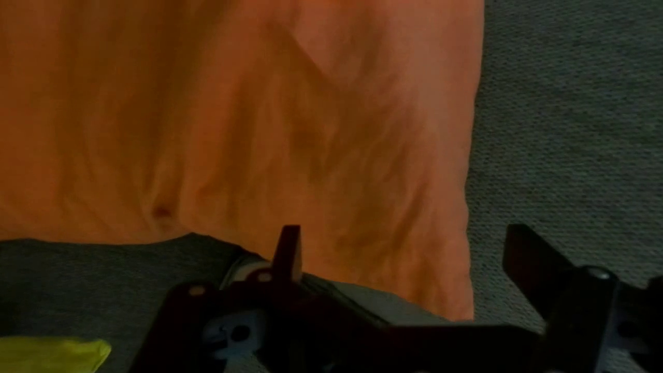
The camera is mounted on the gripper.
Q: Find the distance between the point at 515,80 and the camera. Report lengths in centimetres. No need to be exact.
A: The point at 515,80 sits about 23 centimetres away.
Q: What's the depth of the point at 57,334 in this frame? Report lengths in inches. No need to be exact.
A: Approximately 13 inches.
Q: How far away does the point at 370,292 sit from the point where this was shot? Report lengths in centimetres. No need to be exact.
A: Its depth is about 31 centimetres.
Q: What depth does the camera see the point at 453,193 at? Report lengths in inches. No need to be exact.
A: 8 inches.
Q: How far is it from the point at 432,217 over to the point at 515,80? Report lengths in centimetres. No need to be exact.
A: It's about 11 centimetres.
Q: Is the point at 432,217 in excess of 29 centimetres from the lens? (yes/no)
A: No
